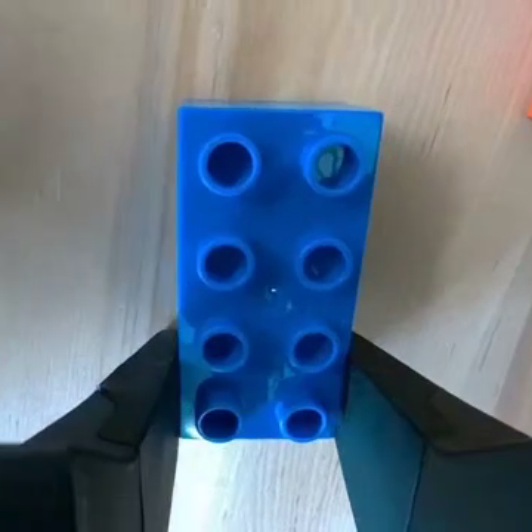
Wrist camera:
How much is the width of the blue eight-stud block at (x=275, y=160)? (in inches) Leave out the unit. 1.2
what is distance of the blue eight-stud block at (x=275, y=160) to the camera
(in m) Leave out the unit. 0.071
